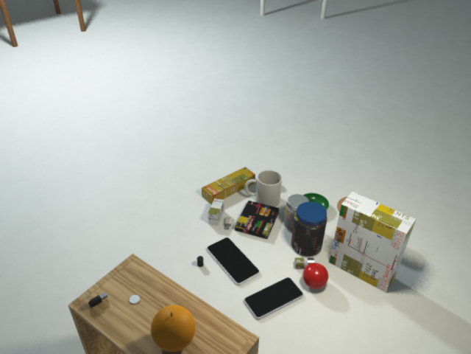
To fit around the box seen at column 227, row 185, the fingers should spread 0.06 m.
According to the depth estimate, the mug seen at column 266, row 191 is 1.33 m from the camera.
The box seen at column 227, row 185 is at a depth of 1.40 m.
